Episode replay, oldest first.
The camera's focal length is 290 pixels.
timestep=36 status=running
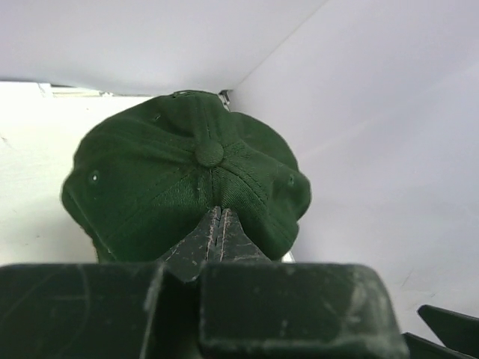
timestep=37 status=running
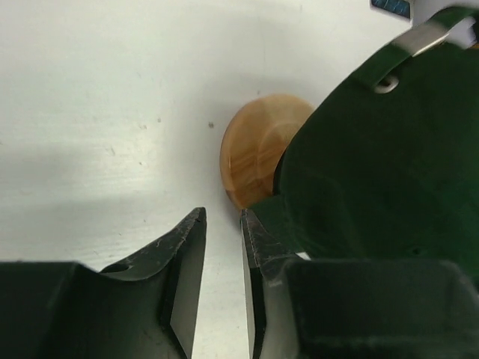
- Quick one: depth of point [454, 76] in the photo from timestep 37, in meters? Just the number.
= 0.15
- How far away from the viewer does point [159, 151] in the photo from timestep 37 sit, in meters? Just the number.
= 0.29
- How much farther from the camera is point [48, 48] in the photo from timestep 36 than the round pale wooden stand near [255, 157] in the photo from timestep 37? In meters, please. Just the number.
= 0.11
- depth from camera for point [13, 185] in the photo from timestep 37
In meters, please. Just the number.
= 0.23
